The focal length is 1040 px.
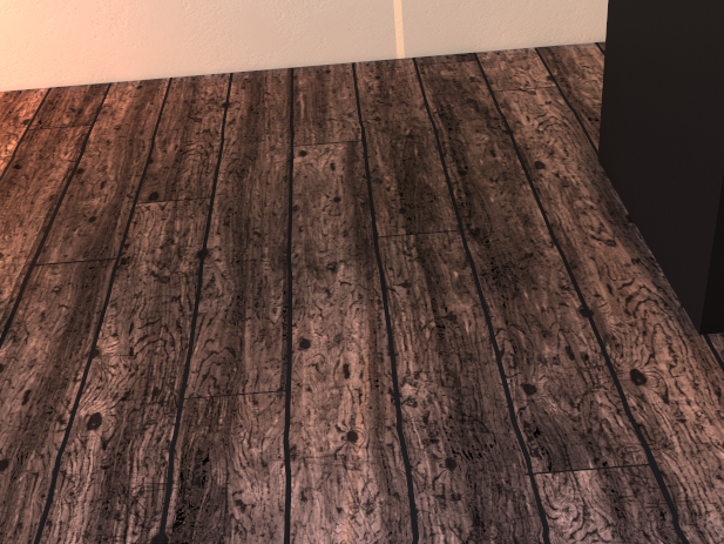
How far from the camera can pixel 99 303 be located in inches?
94.0

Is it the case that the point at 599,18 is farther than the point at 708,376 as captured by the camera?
Yes

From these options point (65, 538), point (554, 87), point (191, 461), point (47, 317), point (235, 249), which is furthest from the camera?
point (554, 87)

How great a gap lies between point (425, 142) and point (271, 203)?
1.77 feet

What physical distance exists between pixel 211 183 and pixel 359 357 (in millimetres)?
955

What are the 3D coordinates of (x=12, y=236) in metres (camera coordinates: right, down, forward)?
(-0.91, -0.09, 2.70)

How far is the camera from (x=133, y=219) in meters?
2.74

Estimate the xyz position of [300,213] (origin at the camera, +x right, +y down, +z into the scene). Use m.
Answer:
(-0.16, -0.15, 2.70)

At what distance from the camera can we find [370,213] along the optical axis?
2676 millimetres

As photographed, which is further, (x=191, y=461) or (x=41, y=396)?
(x=41, y=396)

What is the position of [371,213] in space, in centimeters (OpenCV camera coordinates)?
(2, -15, 268)

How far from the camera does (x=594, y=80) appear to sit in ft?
11.0

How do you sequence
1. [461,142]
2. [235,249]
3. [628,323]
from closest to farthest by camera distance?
1. [628,323]
2. [235,249]
3. [461,142]

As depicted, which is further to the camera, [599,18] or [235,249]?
[599,18]

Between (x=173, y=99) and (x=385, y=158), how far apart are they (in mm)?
902

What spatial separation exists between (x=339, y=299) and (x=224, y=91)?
1.41 m

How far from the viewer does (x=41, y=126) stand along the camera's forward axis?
3344 mm

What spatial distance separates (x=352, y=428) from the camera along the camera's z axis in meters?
1.95

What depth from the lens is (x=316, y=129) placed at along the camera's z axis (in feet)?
10.4

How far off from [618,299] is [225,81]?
1819mm

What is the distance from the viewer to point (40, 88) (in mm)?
3649

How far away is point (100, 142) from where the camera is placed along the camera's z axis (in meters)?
3.19

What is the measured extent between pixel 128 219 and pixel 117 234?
0.08m
